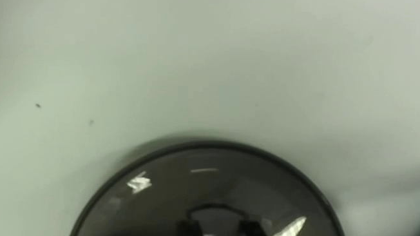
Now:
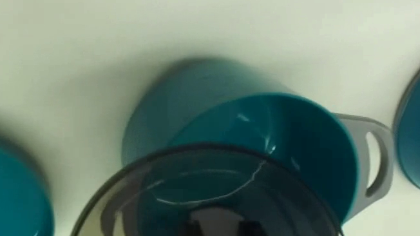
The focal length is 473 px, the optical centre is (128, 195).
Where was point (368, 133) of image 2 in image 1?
out of view
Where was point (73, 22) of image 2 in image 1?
[338, 117]
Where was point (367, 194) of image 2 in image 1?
out of view
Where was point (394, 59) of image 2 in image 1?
out of view
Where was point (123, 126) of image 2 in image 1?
out of view
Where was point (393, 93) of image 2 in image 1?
out of view
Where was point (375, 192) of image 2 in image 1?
out of view
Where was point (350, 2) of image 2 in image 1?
out of view
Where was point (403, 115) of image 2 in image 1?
out of view
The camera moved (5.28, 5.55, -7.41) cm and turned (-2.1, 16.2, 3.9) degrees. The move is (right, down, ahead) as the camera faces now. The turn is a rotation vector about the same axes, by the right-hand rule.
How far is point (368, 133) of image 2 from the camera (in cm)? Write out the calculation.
Match in image 1: out of view, so can't triangulate
Estimated depth ≈ 23.8 cm
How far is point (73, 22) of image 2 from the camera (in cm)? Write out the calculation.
Match in image 1: (338, 117)
Lens distortion: small
Corrected for the turn = (338, 117) rotated by (2.1, -16.2, -3.9) degrees = (187, 97)
Parallax in x = 187 − 73 = 114 px
Pixels from centre = 187 − 128 = 59 px
Depth = (focal length × move right − pixels from centre × move ahead) / parallax = (473 × 5.28 − 59 × (-7.41)) / 114 = (2497.44 − (-437.19)) / 114 = 2934.63 / 114 = 25.7 cm
